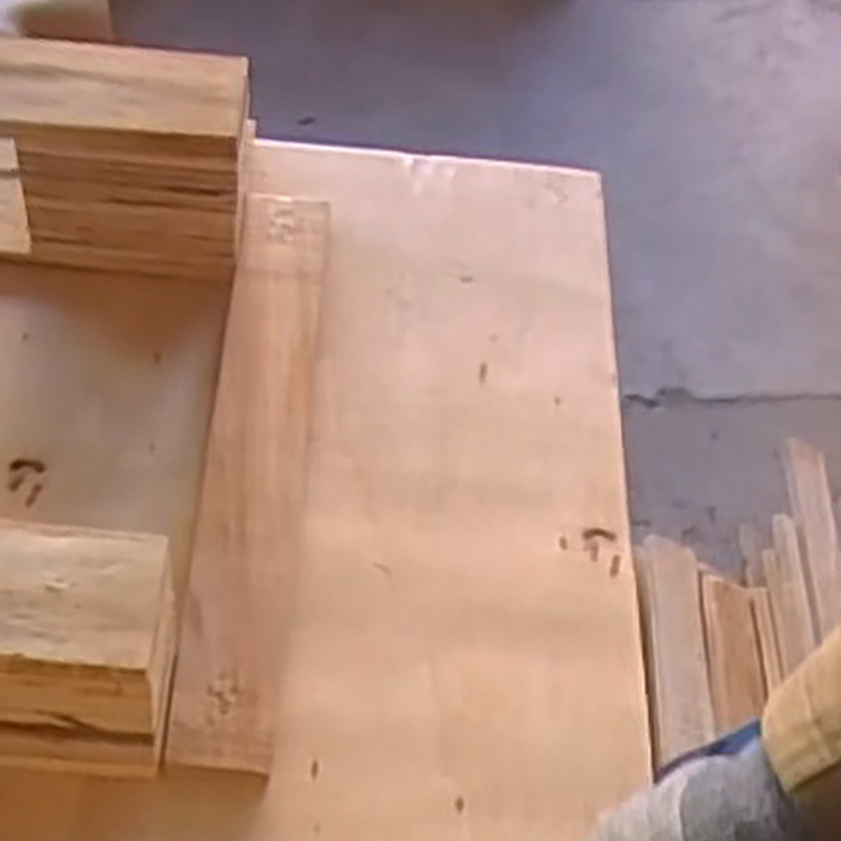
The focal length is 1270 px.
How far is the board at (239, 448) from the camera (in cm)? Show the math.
Edge pixels: (287, 195), (217, 770)
Actual size ≈ 30.5 cm
Size in pixels = √((287 − 217)² + (770 − 195)²) = 579 px
Depth = focal length × actual size / size in pixels = 1270 × 30.5 / 579 = 66.9 cm
